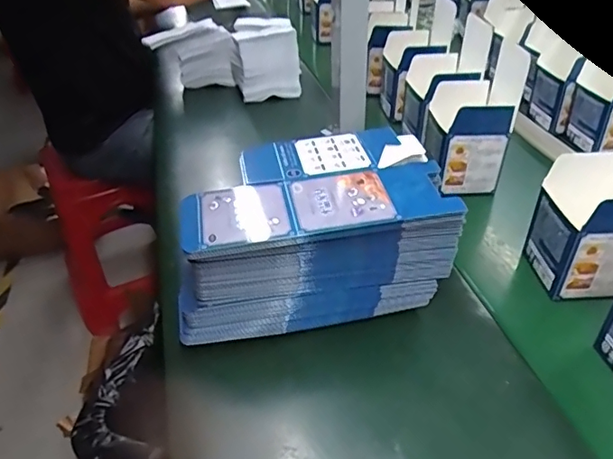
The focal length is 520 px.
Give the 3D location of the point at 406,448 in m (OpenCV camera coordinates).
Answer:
(0.079, 0.172, 0.405)

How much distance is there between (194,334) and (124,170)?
0.826 metres

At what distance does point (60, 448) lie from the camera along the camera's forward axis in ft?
4.195

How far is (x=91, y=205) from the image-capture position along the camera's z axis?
4.078ft

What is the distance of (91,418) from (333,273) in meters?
0.412

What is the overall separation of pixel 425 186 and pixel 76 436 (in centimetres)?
53.0

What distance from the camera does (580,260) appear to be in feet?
1.612

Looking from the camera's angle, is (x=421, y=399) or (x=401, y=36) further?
(x=401, y=36)

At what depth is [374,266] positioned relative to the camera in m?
0.468

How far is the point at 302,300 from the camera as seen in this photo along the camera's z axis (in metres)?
0.479

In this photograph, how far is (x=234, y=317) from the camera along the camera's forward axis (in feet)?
1.560

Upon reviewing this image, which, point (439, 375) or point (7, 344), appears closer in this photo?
point (439, 375)

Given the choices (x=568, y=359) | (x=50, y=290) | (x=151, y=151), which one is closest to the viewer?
(x=568, y=359)

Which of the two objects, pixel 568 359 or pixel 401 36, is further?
pixel 401 36

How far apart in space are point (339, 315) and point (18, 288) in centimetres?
135.0

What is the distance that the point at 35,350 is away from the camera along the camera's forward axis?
133.4 cm

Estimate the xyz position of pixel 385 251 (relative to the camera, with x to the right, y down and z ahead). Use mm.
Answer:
(71, 19, 460)

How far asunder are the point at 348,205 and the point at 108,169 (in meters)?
0.894

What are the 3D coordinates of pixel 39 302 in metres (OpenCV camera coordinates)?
(-0.752, 0.206, 1.452)

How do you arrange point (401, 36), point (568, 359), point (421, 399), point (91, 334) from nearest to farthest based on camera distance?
point (421, 399), point (568, 359), point (401, 36), point (91, 334)

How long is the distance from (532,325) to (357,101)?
0.384 m

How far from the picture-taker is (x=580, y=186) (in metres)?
0.510

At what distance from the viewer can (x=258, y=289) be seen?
0.465 meters
